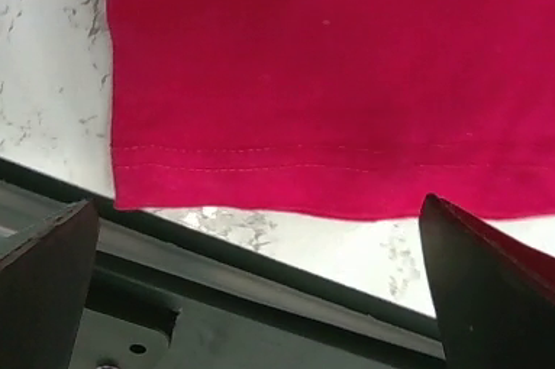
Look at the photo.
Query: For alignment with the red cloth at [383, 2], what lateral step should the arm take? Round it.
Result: Right 3 cm.
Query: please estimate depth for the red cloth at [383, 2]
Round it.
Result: 13 cm.
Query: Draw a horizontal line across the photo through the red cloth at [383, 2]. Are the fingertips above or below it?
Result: Below.
